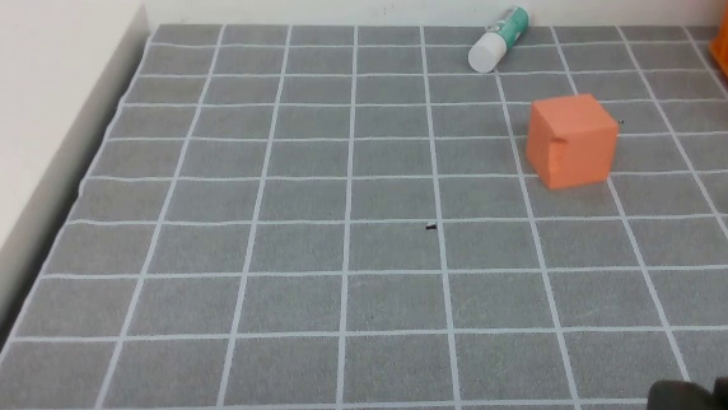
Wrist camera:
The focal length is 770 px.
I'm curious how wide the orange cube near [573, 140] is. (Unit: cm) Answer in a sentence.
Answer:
A gripper closing on the orange cube near [573, 140] needs an opening of about 5.0 centimetres.
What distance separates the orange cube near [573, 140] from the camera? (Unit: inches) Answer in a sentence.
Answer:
The orange cube near [573, 140] is at a depth of 16.1 inches.
